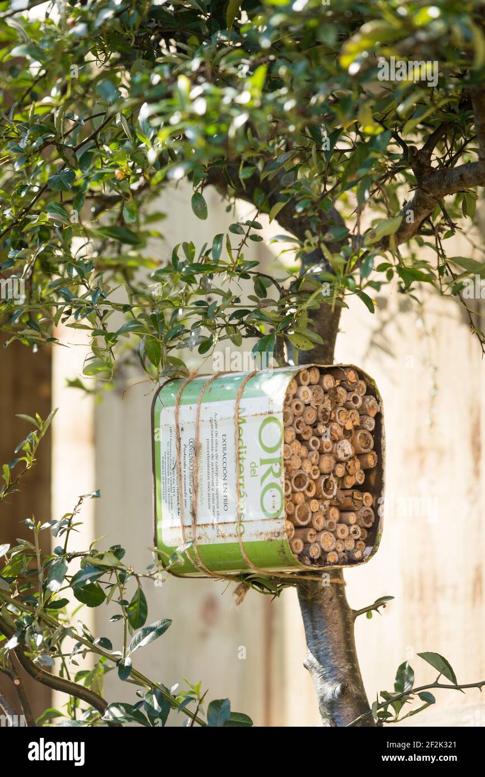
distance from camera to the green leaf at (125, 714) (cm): 89.6
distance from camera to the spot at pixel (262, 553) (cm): 86.2
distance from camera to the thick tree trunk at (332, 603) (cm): 97.9
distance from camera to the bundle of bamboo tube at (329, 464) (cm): 91.2
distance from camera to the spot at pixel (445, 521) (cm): 130.1
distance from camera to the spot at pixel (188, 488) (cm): 90.1
